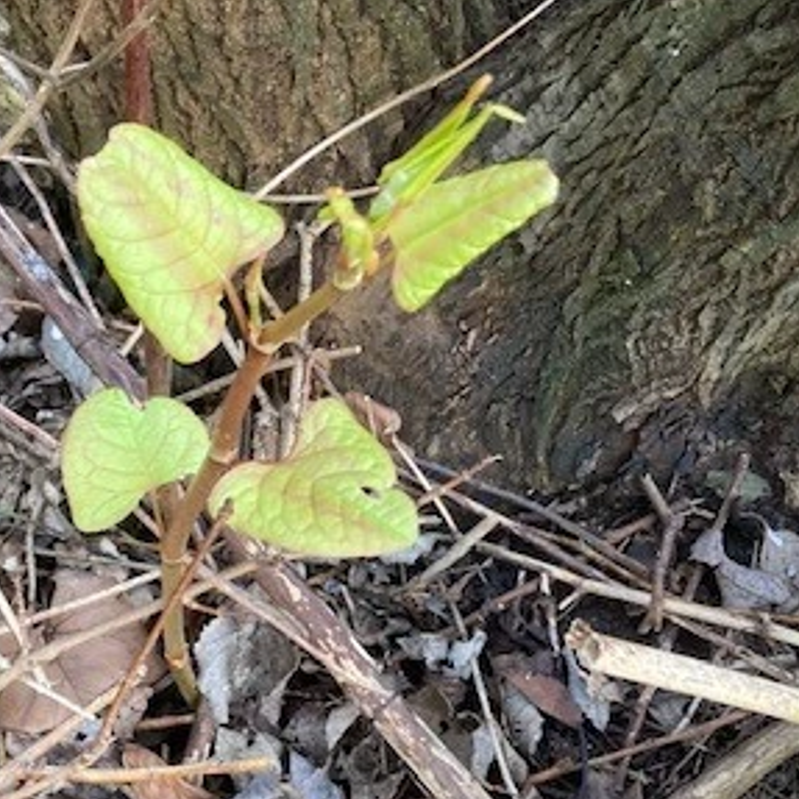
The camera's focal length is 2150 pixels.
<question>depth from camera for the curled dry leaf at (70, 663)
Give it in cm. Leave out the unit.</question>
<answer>75.8</answer>
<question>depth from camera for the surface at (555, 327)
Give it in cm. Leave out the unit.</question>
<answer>80.0</answer>
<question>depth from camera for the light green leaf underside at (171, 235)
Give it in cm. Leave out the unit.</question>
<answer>55.5</answer>
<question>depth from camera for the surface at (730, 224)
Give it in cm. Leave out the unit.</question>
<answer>73.8</answer>
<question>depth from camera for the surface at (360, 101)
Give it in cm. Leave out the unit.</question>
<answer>77.8</answer>
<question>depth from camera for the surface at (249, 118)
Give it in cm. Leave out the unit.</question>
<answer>77.3</answer>
